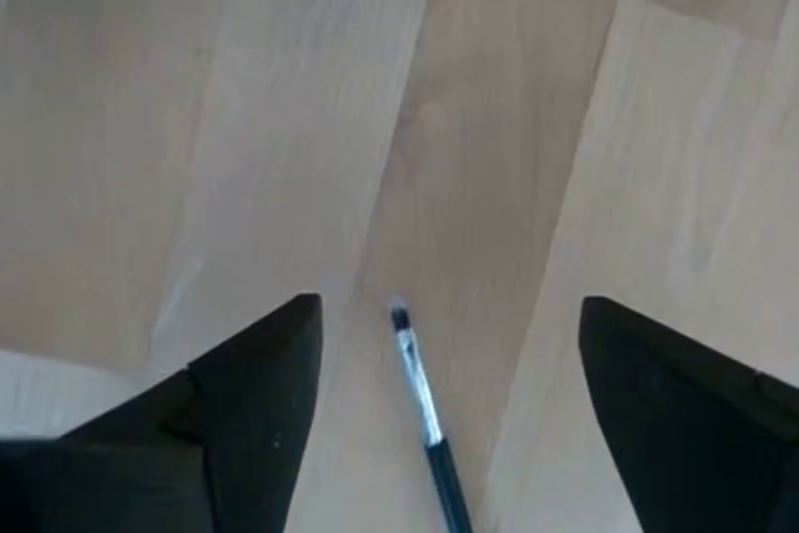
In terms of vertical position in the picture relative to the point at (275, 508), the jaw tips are further up.
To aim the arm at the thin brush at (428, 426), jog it 0 cm left and 5 cm down.
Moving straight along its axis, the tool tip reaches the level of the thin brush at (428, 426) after 3 cm.
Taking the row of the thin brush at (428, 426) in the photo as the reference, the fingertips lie above it.
